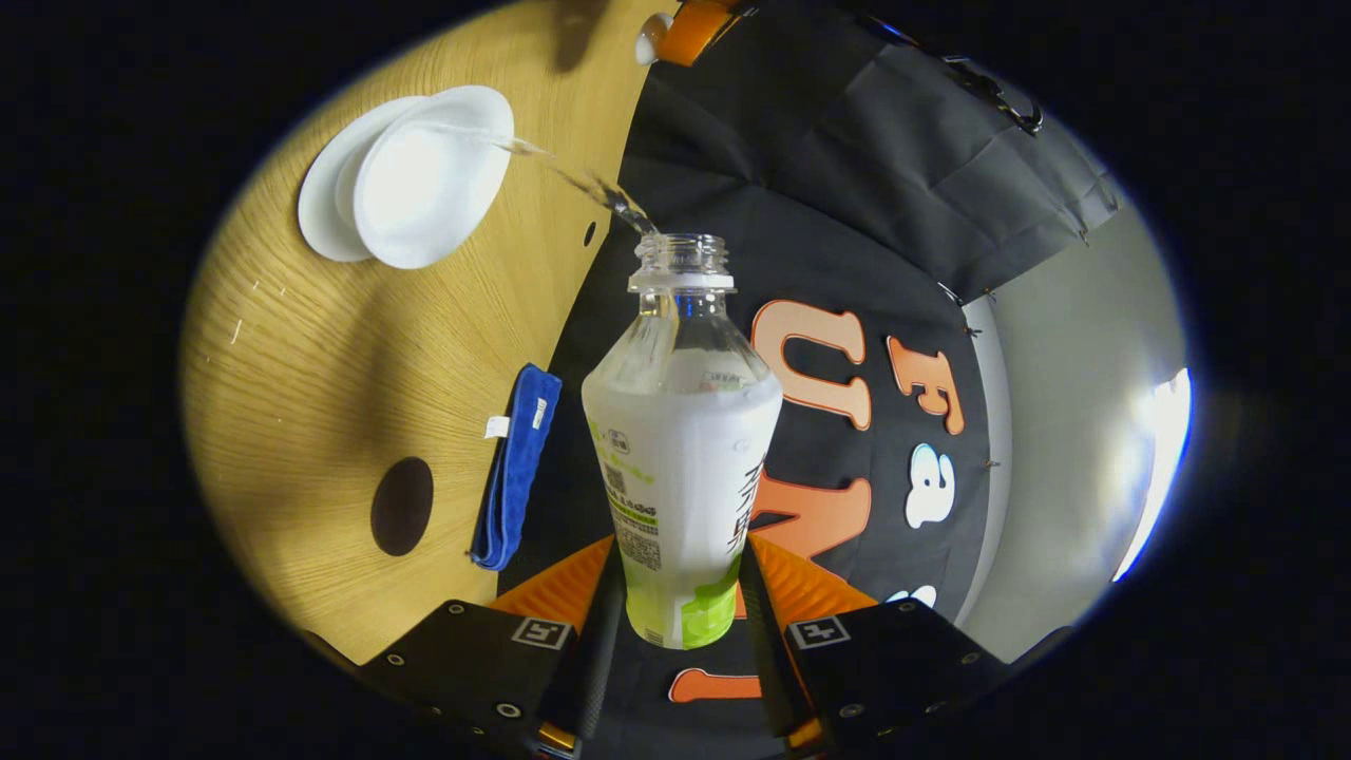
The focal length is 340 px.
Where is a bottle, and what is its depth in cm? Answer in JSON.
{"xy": [682, 392], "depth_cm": 8.1}
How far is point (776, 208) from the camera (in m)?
0.713
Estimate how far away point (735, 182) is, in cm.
67.4
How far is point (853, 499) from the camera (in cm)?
58.2
